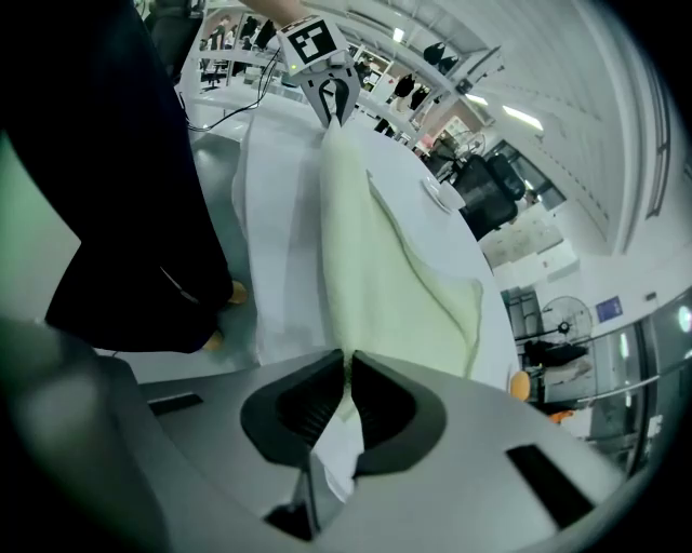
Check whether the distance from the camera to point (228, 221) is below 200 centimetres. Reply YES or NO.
YES
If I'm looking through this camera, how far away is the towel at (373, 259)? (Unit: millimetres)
I'd say 211 millimetres.
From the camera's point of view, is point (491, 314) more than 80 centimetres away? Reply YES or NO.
NO
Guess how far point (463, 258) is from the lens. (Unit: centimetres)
Looks like 37.3 centimetres.
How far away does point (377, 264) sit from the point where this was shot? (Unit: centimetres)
21.6 centimetres, roughly.
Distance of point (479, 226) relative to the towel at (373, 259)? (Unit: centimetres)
Somewhere around 119.5 centimetres.
